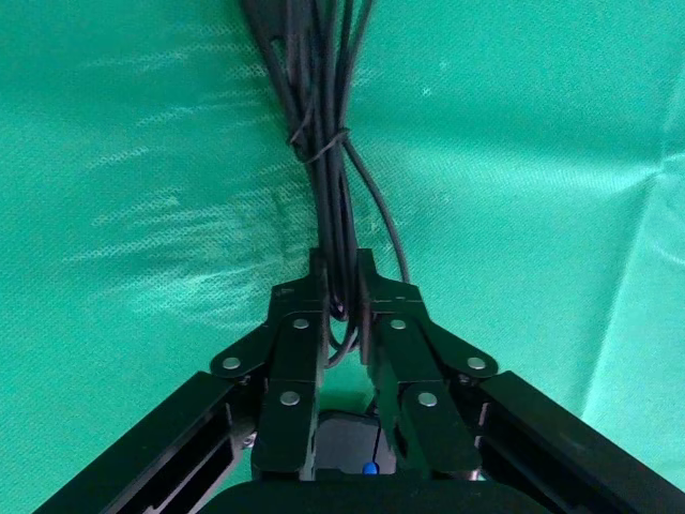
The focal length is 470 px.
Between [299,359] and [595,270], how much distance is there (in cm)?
17.8

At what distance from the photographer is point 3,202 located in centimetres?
13.4

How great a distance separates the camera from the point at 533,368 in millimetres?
227

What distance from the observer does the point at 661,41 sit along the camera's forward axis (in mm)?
200

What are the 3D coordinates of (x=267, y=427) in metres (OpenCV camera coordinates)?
(-0.013, 0.030, 0.080)

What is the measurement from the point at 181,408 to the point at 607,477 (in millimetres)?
73

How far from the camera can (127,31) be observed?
0.134 meters

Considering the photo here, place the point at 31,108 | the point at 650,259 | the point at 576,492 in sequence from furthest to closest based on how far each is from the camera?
1. the point at 650,259
2. the point at 31,108
3. the point at 576,492

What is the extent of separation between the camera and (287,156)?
0.160 meters

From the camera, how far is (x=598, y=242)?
21.9cm

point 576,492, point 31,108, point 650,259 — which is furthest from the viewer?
point 650,259

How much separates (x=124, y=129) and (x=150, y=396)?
3.72 inches

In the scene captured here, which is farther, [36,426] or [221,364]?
[36,426]

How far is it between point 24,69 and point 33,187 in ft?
0.111

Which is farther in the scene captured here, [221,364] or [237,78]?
[237,78]

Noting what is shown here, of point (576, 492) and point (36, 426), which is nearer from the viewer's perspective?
point (576, 492)

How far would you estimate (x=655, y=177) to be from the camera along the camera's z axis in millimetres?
220

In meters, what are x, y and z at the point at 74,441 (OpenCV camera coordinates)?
(-0.097, 0.067, 0.161)

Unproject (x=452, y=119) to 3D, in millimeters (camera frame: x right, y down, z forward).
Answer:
(41, -51, 178)

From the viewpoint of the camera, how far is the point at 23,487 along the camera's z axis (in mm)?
159

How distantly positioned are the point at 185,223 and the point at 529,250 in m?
0.144

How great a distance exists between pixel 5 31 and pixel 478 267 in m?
0.182

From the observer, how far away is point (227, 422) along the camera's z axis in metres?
0.092
